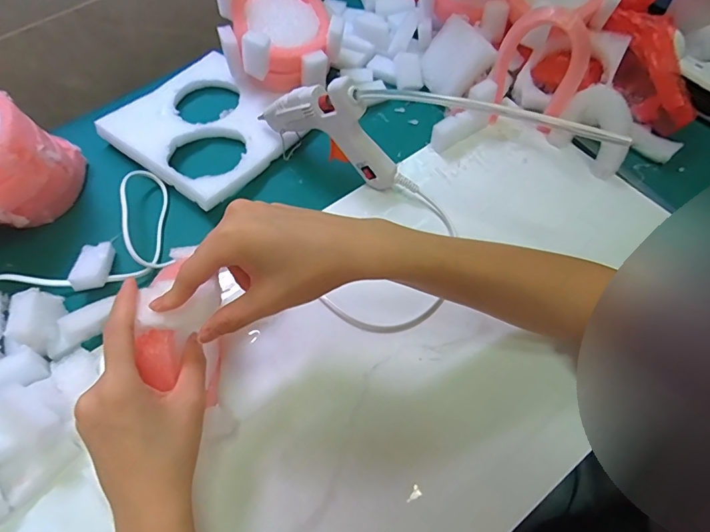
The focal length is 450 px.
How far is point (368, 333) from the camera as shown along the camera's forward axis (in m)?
0.37

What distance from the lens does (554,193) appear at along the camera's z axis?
1.464 ft

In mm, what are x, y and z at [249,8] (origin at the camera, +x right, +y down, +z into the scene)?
(-111, -273, 471)

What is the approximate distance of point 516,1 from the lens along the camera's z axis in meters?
0.47

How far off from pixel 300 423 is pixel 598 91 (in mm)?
408

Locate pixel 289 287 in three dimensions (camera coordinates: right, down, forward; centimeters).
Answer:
(-3.6, 1.2, 24.6)

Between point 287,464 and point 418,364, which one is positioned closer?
point 287,464

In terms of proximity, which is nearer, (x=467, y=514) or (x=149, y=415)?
(x=149, y=415)

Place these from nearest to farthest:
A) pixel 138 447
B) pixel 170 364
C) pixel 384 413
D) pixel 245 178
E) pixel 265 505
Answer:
pixel 138 447
pixel 170 364
pixel 265 505
pixel 384 413
pixel 245 178

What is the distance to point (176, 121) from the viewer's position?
49.0cm

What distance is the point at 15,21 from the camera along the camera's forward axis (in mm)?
525

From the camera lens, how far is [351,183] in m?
0.45

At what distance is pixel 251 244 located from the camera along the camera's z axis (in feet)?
0.78

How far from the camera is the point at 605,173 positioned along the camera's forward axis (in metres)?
0.45

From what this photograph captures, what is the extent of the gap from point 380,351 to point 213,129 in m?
0.31

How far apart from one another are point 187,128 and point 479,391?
397 mm

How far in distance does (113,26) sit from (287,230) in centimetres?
53.8

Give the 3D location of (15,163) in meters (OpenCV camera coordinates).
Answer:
(-0.284, -0.086, 0.373)

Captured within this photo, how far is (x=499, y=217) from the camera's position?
16.99 inches

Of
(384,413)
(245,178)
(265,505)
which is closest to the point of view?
(265,505)

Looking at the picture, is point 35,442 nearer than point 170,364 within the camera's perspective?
No

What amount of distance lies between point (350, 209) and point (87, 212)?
0.904 ft

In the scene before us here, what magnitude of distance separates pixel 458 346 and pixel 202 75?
42.6 centimetres
